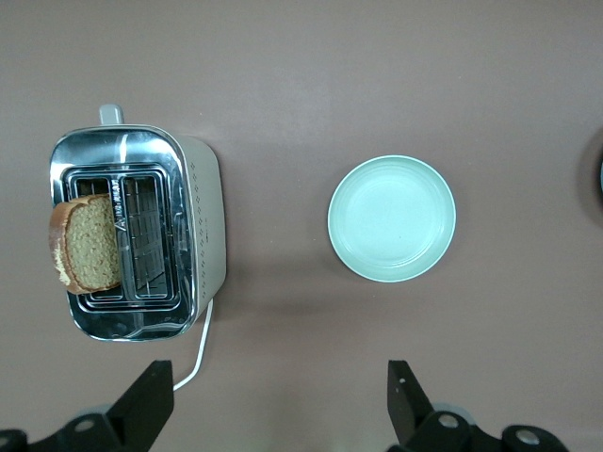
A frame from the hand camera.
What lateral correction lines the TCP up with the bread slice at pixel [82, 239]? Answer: Left: 22.4 cm
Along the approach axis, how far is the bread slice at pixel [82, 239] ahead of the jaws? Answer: 22.0 cm
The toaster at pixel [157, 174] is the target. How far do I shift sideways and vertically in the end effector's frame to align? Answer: Left: 15.0 cm, up: 10.2 cm
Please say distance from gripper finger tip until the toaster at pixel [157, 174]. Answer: 30.2 cm
